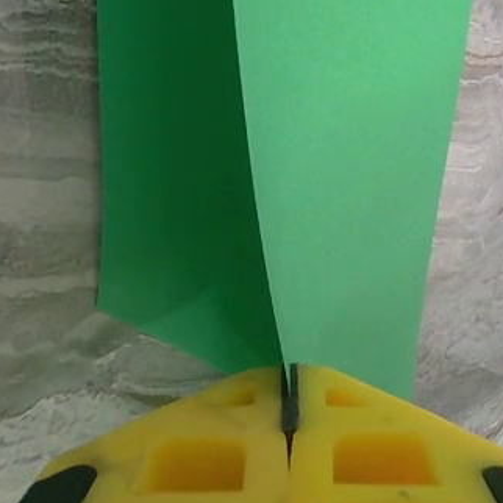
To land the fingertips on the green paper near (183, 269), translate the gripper 1.7 cm to the left, 1.3 cm up and 1.6 cm forward.
